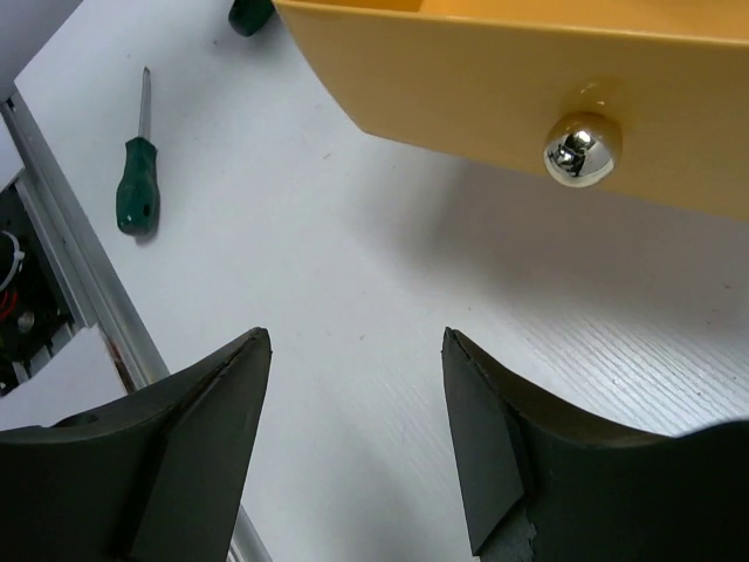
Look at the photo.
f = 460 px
Question: Robot, is the pulled-out drawer at x=527, y=70 under 2 inches from your finger tips? (Y/N)
Answer: N.

